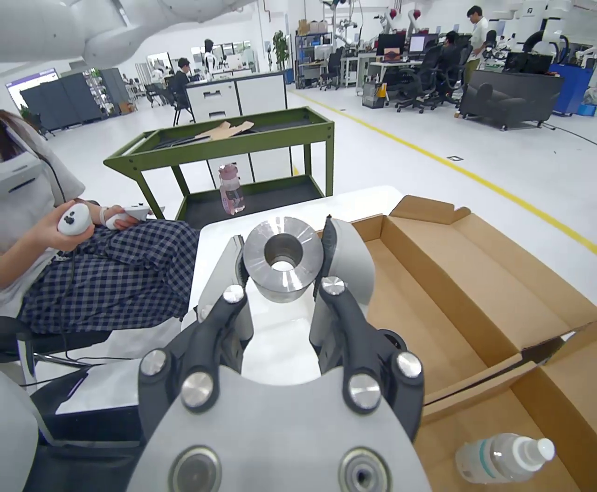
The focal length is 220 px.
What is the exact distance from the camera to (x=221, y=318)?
0.079 meters

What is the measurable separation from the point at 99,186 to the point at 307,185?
2564 mm

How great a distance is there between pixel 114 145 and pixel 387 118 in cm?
417.5

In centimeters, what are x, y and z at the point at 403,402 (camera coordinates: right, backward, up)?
(3.1, -5.9, -4.7)

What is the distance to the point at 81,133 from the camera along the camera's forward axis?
4.272m

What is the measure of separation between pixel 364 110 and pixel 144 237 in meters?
4.107

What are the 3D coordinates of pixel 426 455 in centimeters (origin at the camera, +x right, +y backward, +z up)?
(15.6, -23.1, -25.9)

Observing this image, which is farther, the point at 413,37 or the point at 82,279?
the point at 413,37

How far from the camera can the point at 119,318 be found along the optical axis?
58.0 cm

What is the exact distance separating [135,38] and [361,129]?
3044 millimetres

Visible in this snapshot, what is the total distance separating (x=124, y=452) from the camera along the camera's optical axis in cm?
49.2

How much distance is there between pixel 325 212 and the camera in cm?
61.8

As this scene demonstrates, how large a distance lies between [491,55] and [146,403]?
4.628m

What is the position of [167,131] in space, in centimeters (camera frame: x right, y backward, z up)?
(-51.8, -90.3, 42.3)

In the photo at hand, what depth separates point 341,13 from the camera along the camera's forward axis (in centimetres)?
458.7

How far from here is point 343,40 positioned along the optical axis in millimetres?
4611

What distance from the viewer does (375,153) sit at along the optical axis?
2.322m

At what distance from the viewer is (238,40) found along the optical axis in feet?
16.494

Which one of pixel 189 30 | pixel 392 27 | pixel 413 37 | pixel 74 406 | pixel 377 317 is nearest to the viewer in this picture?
pixel 377 317

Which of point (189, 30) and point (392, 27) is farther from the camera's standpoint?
point (189, 30)

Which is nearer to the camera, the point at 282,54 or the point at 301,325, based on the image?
the point at 301,325

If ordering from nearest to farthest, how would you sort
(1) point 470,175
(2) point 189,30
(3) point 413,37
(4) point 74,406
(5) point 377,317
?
(5) point 377,317 < (4) point 74,406 < (1) point 470,175 < (3) point 413,37 < (2) point 189,30

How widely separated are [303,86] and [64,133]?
5468mm
